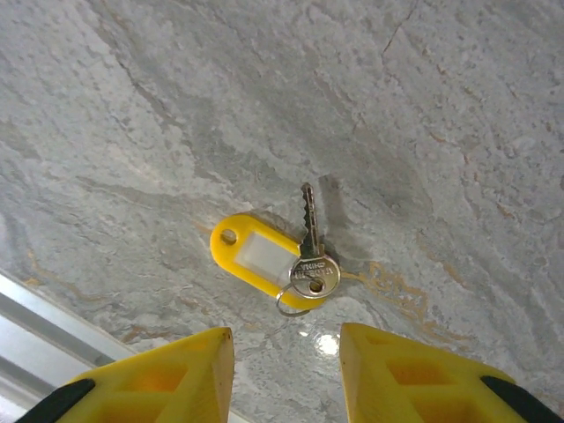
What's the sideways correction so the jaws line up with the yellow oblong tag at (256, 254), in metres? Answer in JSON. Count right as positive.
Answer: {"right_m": -0.011}
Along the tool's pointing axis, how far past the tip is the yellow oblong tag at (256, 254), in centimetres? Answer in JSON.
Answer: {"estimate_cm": 3.9}
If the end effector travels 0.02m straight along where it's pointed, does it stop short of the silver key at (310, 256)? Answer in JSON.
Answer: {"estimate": true}
